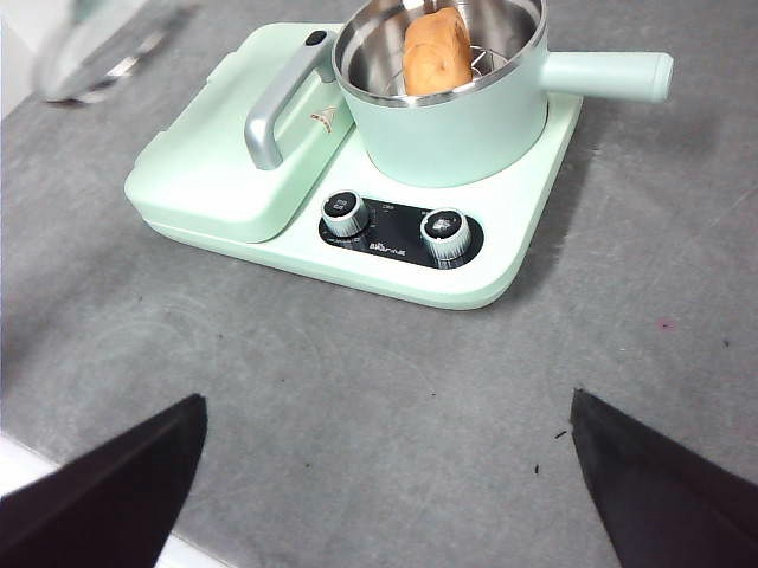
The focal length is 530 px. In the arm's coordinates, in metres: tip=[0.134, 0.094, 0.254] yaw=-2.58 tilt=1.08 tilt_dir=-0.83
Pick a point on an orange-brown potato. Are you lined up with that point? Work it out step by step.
Orange-brown potato: at (435, 50)
Going straight down, the gripper lands: below the picture
Offset right in the picture: about 0.005 m
Offset up in the picture: about 0.314 m
Picture right, in the arm's axes = (cos(yaw), sin(yaw)) = (cos(-2.58), sin(-2.58)) = (-0.846, -0.533)
Picture up, in the arm's axes = (-sin(yaw), cos(yaw)) = (0.533, -0.846)
Move = offset right * picture right + offset up * picture up = 0.005 * (-0.846, -0.533) + 0.314 * (0.533, -0.846) = (0.163, -0.268) m
New position = tip + move = (0.134, 0.094) + (0.163, -0.268) = (0.297, -0.174) m
Distance to move = sqrt(0.163^2 + (-0.268)^2) = 0.314 m
Lined up (within 0.02 m)? 0.314 >= 0.02, so no
